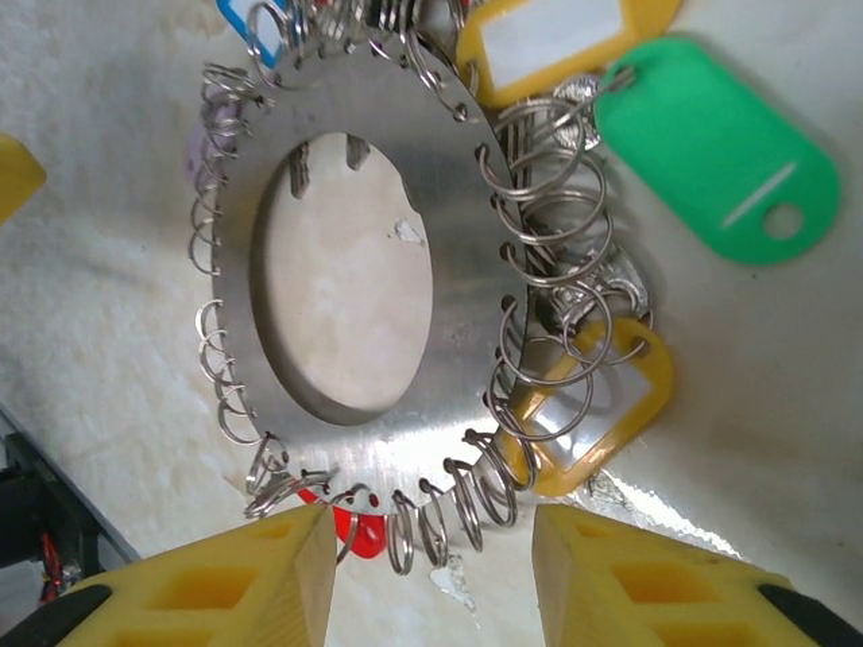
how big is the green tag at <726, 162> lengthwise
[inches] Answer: At its longest, the green tag at <726, 162> measures roughly 1.9 inches.
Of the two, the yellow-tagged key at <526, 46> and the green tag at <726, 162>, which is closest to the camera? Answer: Of the two, the yellow-tagged key at <526, 46> and the green tag at <726, 162>, the one nearest the camera is the green tag.
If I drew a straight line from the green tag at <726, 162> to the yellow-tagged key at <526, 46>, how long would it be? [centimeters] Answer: The straight-line distance between the green tag at <726, 162> and the yellow-tagged key at <526, 46> is 4.9 centimeters.
